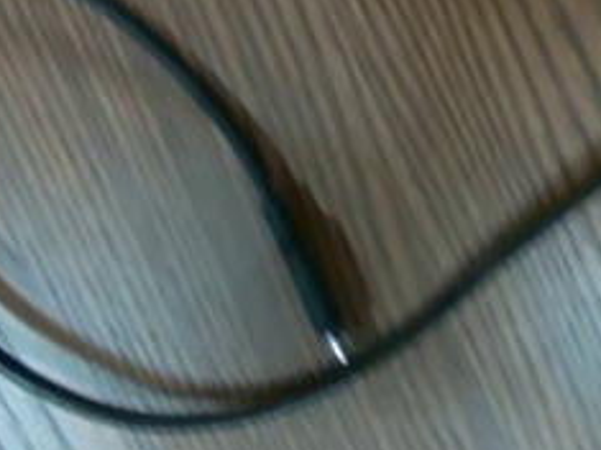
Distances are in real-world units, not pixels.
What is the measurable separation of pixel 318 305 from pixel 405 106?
50 mm

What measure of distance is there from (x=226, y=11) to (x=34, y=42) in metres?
0.047

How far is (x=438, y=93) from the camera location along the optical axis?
0.189 m

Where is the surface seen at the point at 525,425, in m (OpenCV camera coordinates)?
(0.054, 0.048, 0.195)

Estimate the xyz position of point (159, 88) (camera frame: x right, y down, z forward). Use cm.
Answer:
(-3.2, -3.1, 19.9)

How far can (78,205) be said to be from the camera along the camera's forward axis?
0.206 m

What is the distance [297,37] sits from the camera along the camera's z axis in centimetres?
19.2

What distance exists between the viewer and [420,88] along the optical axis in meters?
0.189

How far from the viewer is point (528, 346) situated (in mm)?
192

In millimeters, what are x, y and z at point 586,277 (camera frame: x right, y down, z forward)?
(66, 12, 188)

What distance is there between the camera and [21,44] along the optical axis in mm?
203

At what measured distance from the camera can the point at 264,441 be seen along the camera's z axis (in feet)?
0.676

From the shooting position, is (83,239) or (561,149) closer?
(561,149)

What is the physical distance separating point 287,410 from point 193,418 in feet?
0.080

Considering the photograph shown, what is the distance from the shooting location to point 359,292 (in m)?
0.197

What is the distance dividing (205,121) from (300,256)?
0.126ft

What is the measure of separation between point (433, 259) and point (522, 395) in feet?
0.129

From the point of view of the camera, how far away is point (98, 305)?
0.208 m

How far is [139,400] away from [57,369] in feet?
0.074
